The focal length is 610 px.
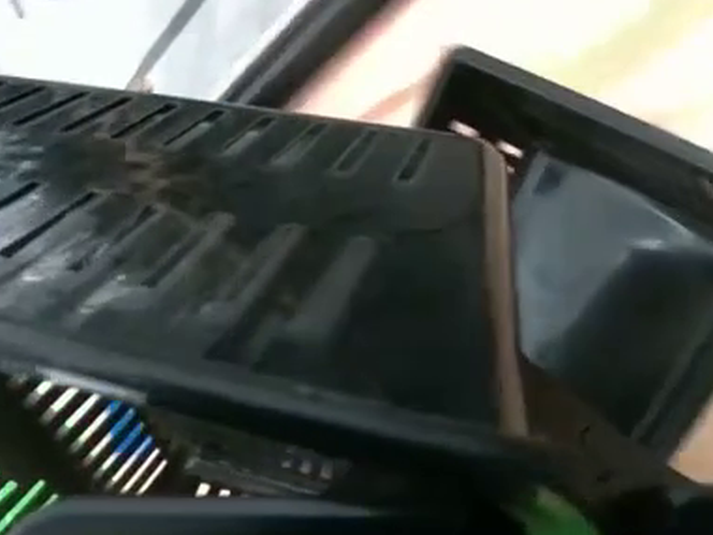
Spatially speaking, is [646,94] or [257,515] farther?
[646,94]

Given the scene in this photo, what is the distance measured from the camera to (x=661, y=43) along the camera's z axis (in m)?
0.199

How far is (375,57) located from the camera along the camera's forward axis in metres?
0.293

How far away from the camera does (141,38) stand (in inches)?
89.27

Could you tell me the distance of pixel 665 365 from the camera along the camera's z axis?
18.6 centimetres

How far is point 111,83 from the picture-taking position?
2.400 metres

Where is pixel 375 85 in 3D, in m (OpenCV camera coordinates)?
(0.010, -0.087, 0.292)

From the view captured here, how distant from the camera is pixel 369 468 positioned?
0.205 feet

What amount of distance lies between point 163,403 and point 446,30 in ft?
0.776

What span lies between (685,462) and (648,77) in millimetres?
131

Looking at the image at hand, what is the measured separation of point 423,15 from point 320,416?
0.815ft

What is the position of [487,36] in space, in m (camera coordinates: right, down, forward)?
(0.055, -0.096, 0.249)

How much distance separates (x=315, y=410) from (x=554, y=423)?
0.030 metres

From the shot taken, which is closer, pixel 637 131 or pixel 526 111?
pixel 637 131

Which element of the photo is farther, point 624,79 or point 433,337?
point 624,79

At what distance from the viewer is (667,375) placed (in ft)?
0.606

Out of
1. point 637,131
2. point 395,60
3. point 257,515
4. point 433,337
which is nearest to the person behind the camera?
point 257,515

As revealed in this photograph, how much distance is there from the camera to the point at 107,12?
8.029 ft

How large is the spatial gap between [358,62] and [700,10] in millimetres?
157

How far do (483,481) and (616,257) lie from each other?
0.521 ft

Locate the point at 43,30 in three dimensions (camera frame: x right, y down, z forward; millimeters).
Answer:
(-1375, -1050, 2829)

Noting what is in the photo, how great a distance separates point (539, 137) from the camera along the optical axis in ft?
0.654

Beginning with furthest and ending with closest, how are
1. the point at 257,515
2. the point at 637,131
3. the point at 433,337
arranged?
1. the point at 637,131
2. the point at 433,337
3. the point at 257,515
